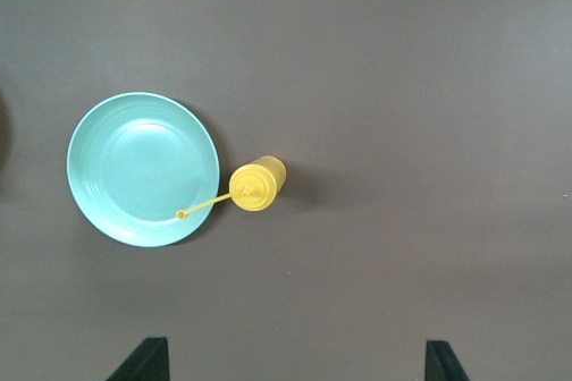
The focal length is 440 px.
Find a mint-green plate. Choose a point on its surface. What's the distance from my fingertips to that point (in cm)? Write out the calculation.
Where the fingertips would meet: pixel (300, 350), depth ≈ 16.4 cm
Mint-green plate: pixel (141, 154), depth ≈ 57.6 cm
Ahead = object depth − fingertip depth = 57.6 − 16.4 = 41.2 cm
Right of the fingertips ≈ -23.7 cm
Down from the fingertips ≈ -10.7 cm
Distance = √(ahead² + right² + down²) = √(41.2² + (-23.7)² + (-10.7)²) = 48.7 cm
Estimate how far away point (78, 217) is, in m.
0.60
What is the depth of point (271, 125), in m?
0.57
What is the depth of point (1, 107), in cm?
57.7
